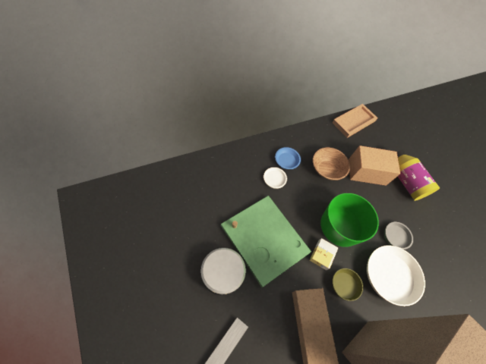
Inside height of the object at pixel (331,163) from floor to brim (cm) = 2.7
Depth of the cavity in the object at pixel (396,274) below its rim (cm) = 2.0
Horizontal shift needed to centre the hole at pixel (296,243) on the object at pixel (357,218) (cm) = 12.0
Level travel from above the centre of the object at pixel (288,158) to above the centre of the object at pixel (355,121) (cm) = 24.8
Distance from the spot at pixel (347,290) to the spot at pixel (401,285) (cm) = 11.8
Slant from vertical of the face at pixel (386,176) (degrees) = 0
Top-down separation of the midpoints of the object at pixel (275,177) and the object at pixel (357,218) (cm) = 18.5
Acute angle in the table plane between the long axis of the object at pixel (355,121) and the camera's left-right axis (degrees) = 35
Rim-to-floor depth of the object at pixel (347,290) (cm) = 1.4
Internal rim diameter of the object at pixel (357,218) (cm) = 10.3
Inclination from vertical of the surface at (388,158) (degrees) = 90
